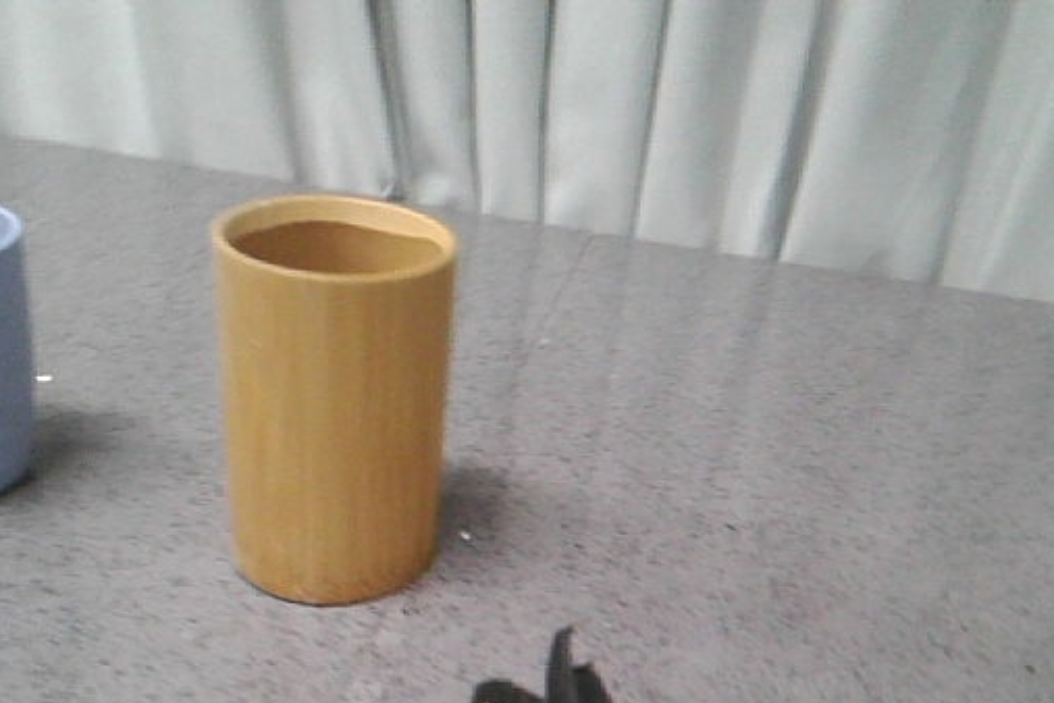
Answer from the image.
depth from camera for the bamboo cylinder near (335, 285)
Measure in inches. 12.3 in.
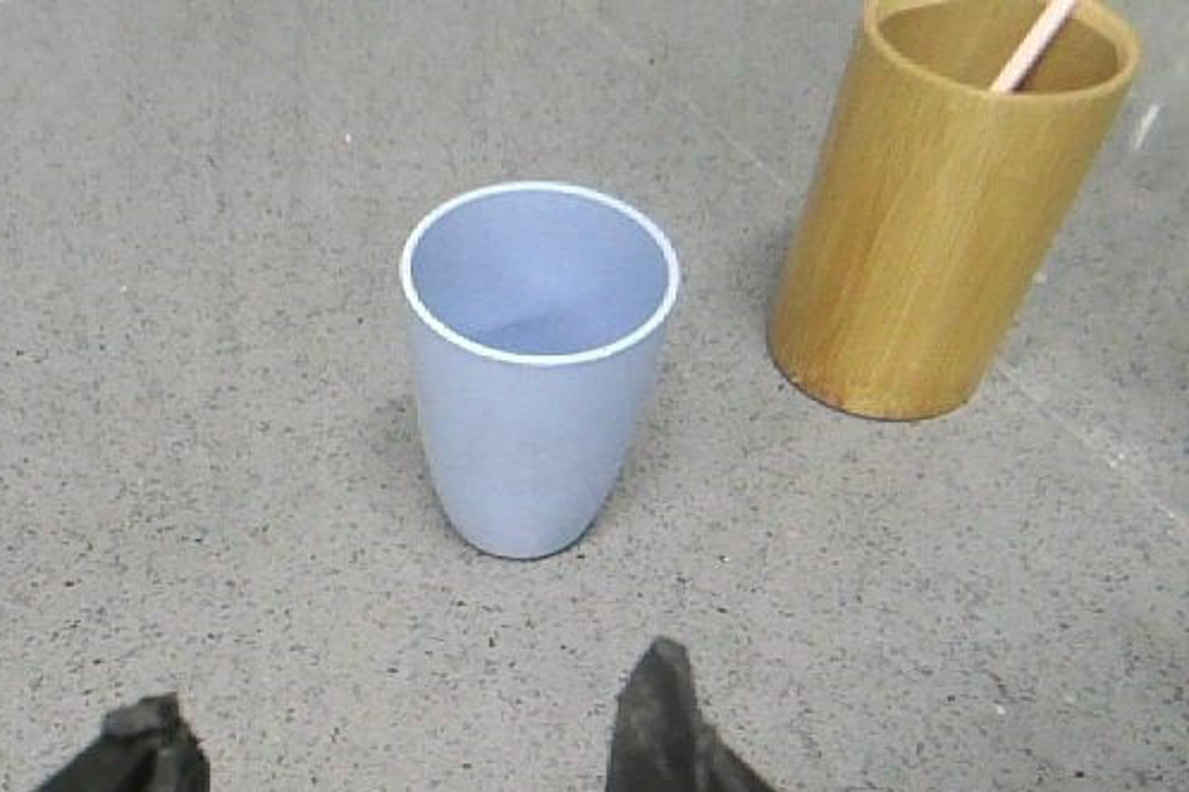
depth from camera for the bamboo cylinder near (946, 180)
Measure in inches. 14.1 in.
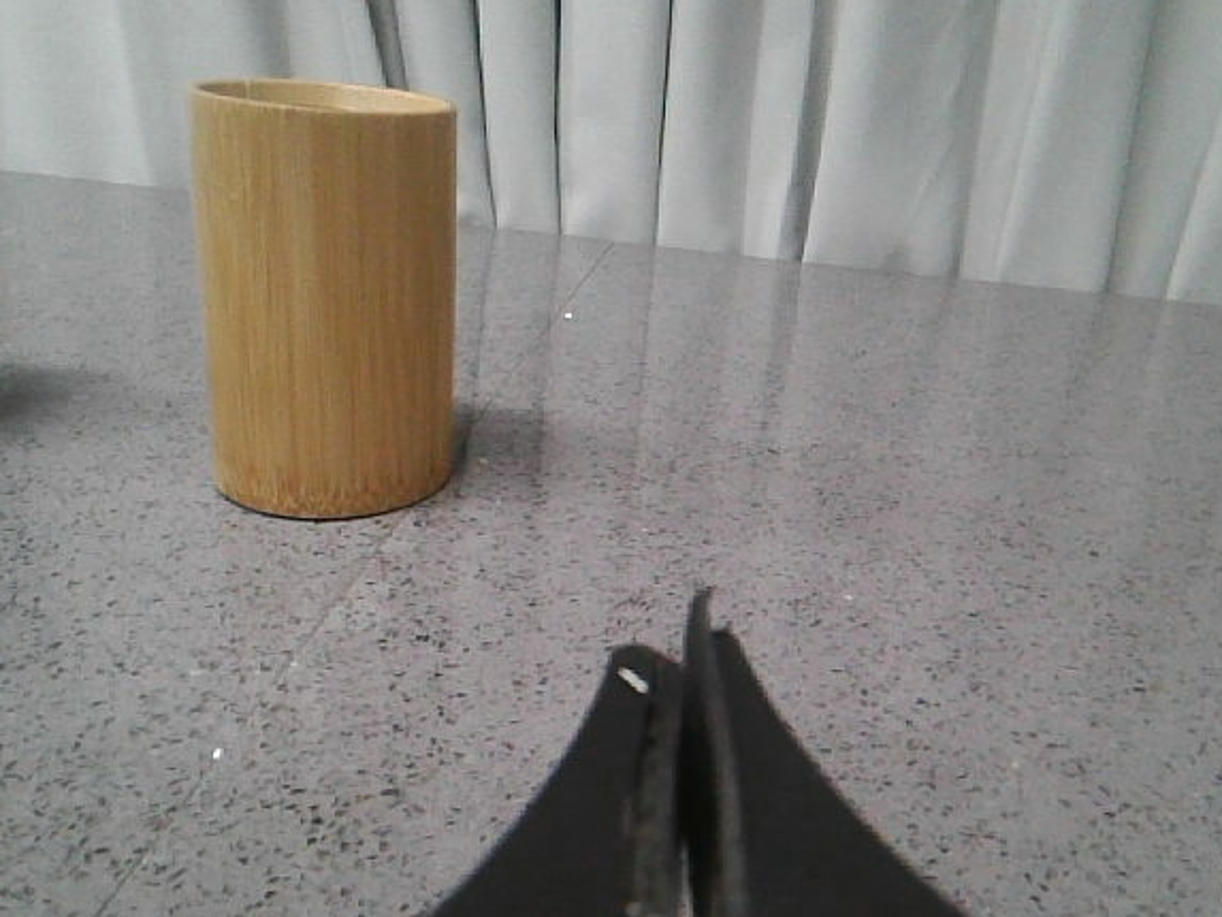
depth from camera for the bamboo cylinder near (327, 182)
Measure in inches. 12.0 in.
